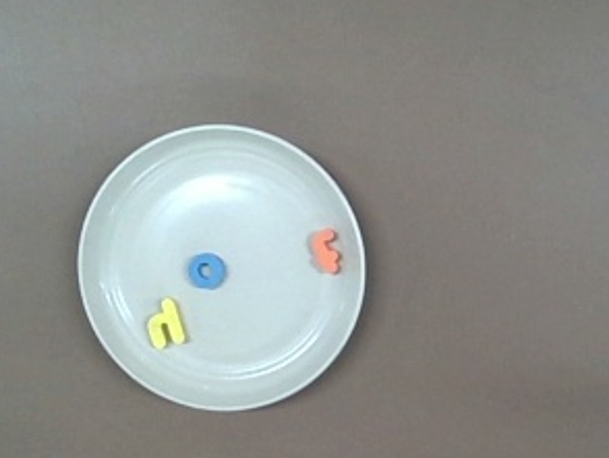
Query: How far apart, point to point, are the surface at (349,226) and the surface at (523,430) (cm)? No need to be exact. Tell me briefly.
Result: About 20 centimeters, straight-line.
Query: I want to know how far the surface at (349,226) is from the camera. Answer in cm. No need to be exact. Tell me briefly.
Result: Around 56 centimeters.
Query: Tell me how far into the scene the surface at (431,336) sits, measured from the camera. Answer in cm. No need to be exact. Answer in a sentence.
Result: It's about 58 centimeters away.
Query: does the camera sit more than 30 centimeters from the surface at (11,193)
(yes/no)
Result: Yes.
